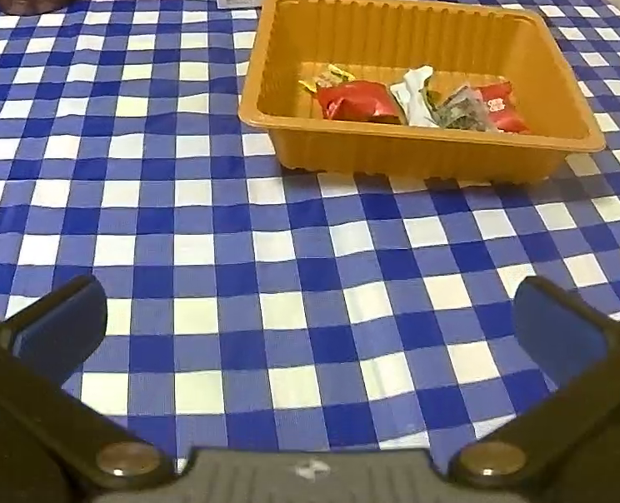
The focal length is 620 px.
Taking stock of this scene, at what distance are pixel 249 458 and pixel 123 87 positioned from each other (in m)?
0.535

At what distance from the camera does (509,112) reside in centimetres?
50.6

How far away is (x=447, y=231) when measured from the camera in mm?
450

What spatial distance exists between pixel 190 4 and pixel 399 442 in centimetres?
53.4

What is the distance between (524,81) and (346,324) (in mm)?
318

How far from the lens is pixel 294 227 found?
44.8 cm

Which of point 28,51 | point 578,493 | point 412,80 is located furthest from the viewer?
point 28,51

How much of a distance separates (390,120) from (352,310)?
184 millimetres

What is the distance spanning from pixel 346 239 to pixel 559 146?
0.170 metres

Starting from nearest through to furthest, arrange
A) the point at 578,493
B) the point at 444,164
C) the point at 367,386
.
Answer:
the point at 578,493 < the point at 367,386 < the point at 444,164

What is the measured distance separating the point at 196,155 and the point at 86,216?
0.349ft

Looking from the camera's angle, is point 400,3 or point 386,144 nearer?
point 386,144

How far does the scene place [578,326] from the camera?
109 mm

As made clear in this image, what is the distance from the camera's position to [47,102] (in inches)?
20.52

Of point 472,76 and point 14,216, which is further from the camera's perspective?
point 472,76

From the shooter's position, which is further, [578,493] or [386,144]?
[386,144]

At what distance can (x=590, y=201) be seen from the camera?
47.6cm

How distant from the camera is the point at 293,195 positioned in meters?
0.471

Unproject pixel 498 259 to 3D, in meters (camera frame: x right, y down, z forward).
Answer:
(0.135, 0.009, 0.433)

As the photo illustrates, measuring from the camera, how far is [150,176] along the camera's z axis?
471 mm

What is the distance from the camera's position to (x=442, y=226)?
45.4cm

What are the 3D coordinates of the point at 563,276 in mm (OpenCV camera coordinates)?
(181, 23, 423)

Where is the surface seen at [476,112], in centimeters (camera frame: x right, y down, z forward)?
(13.8, -11.3, 49.4)
